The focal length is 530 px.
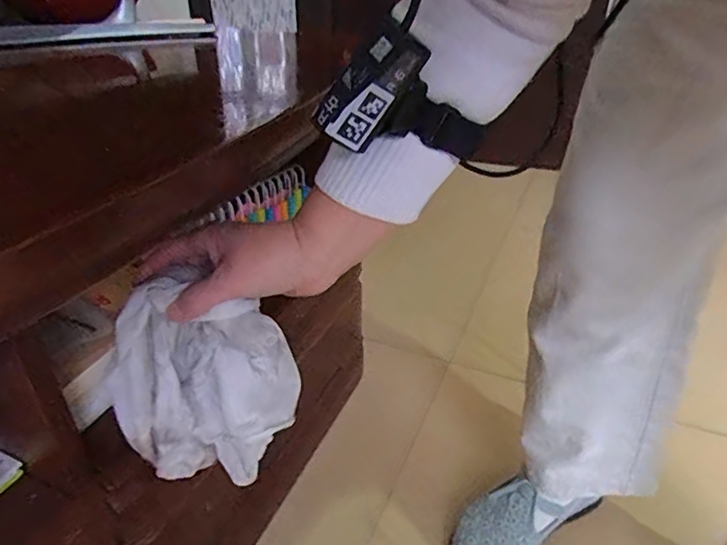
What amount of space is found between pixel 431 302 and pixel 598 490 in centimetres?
54.9

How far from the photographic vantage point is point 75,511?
1.304 ft

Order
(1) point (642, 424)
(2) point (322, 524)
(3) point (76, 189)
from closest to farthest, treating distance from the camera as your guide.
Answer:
1. (1) point (642, 424)
2. (2) point (322, 524)
3. (3) point (76, 189)

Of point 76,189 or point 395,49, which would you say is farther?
point 76,189

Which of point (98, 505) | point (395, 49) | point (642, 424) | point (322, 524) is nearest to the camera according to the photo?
point (395, 49)

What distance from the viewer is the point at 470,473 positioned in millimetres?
762

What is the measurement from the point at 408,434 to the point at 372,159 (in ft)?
1.949

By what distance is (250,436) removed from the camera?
16.44 inches

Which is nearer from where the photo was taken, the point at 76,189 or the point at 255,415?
the point at 255,415

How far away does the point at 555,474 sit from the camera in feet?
2.050

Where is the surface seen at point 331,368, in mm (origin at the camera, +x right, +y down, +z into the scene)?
(-47, 140, 779)

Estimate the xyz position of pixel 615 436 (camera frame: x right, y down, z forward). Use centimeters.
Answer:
(27.8, 18.2, 59.0)

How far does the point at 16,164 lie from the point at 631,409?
0.807m

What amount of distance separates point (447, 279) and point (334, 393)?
453mm

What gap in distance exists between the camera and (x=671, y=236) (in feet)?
1.444

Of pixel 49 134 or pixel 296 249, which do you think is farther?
pixel 49 134

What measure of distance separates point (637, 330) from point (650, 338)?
24 millimetres

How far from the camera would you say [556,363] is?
543mm

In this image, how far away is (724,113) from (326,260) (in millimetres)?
308

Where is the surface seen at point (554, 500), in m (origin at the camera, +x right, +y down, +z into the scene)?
(0.228, 0.272, 0.637)

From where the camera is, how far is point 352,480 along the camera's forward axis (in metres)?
0.753

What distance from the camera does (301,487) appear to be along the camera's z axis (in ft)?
2.400

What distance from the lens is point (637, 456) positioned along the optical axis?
0.606m
